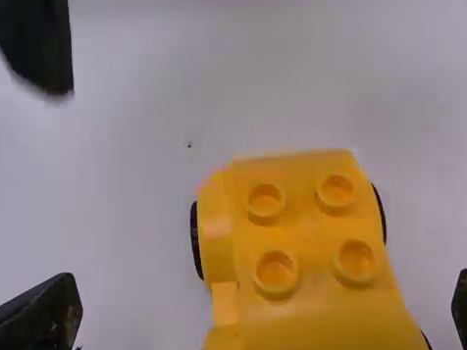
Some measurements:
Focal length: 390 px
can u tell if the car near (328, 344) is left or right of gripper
right
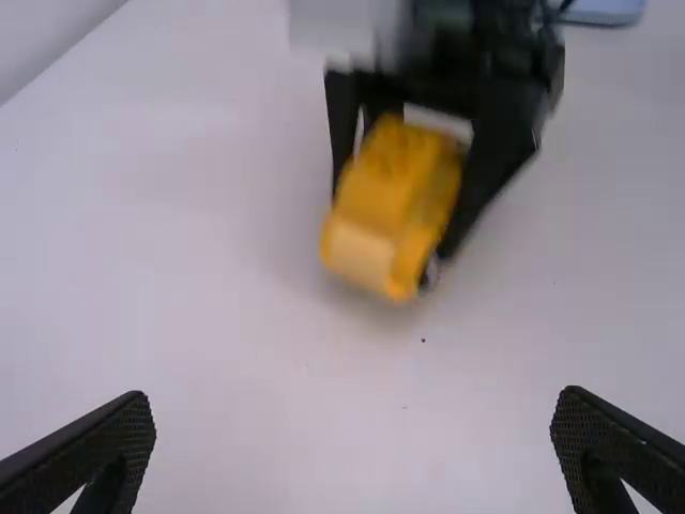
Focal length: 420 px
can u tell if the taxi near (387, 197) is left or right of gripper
right
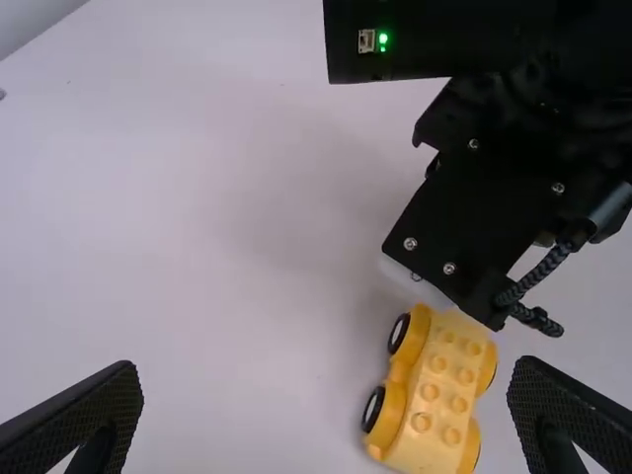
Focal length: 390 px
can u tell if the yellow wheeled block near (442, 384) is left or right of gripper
right
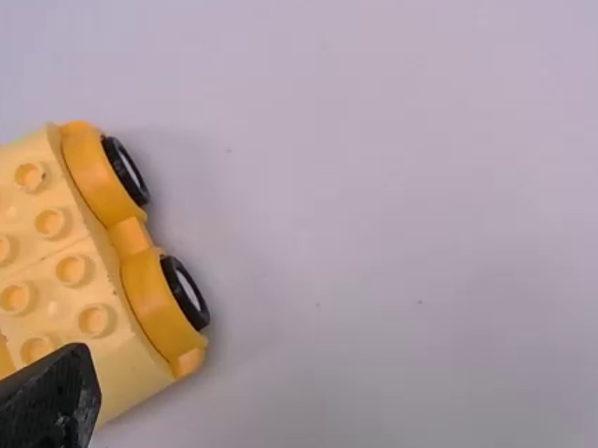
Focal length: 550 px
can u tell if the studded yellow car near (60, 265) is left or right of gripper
left
